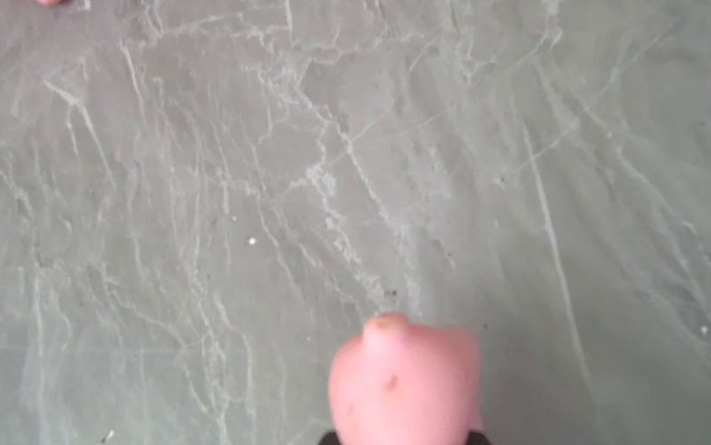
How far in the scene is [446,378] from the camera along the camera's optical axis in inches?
3.50

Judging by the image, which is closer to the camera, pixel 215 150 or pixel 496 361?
pixel 496 361

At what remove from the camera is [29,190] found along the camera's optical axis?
7.00 inches

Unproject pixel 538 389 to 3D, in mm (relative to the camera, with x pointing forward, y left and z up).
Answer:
(144, -44, -36)

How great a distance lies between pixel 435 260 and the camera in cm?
15.6

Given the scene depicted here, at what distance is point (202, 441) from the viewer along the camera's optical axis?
0.15 metres

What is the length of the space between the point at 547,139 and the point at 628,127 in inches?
0.92

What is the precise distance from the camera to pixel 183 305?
162mm

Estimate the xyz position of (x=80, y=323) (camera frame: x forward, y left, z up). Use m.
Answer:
(0.164, 0.069, -0.022)

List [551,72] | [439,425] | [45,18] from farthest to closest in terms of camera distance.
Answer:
1. [45,18]
2. [551,72]
3. [439,425]

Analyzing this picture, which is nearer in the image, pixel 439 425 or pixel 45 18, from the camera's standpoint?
pixel 439 425

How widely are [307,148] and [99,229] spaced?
0.06 m

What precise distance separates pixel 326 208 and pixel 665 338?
90 mm

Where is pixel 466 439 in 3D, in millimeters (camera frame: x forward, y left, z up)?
(92, -17, -29)

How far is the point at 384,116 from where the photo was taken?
170mm

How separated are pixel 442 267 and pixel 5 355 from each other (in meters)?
0.11

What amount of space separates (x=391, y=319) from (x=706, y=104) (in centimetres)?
12.3

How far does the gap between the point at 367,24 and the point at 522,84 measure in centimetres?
5.2

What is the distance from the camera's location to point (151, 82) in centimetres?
18.4

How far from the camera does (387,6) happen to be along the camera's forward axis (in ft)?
0.60

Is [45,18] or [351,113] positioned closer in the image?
[351,113]

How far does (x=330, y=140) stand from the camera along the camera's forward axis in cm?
17.0

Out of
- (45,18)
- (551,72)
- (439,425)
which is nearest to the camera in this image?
(439,425)
